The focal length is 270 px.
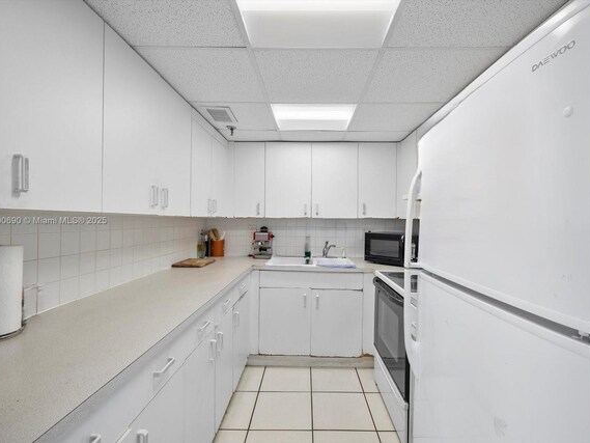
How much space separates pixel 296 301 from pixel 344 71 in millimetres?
1940

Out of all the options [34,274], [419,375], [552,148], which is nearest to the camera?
[552,148]

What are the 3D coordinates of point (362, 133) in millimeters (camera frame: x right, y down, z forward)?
(668, -868, 2670)

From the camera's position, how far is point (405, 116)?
7.33 ft

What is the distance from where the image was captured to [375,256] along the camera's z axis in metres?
2.82

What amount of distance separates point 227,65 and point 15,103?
1018mm

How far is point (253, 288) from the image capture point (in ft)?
8.56

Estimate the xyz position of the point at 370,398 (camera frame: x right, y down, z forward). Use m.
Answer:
(0.58, 1.36, 2.07)

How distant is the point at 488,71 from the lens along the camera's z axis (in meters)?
0.65

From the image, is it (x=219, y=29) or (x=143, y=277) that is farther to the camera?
(x=143, y=277)

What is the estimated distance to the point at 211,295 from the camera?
5.04 ft

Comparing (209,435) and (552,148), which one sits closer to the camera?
(552,148)

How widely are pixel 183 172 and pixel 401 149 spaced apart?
2131 millimetres

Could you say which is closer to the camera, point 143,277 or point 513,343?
point 513,343

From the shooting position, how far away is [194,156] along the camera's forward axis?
2179 mm

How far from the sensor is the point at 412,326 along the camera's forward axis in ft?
3.86

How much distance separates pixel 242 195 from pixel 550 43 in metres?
2.73

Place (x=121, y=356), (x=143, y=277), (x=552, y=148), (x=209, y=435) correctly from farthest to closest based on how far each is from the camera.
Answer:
(x=143, y=277), (x=209, y=435), (x=121, y=356), (x=552, y=148)

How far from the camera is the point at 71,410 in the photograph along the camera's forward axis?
2.06 feet

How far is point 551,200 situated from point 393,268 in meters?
2.20

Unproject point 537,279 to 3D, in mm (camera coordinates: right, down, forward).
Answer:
(455, 109, 494)

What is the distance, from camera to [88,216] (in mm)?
1521

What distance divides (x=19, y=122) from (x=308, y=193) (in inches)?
91.2
